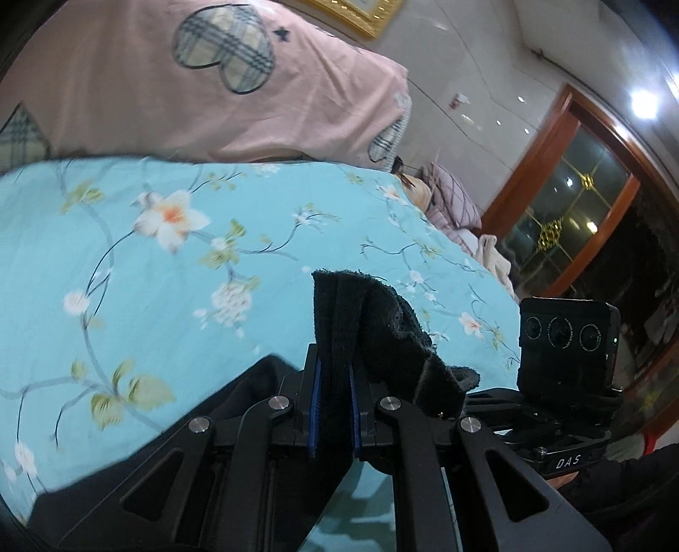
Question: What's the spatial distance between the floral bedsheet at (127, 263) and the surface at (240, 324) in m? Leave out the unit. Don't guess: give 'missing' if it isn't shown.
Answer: 0.163

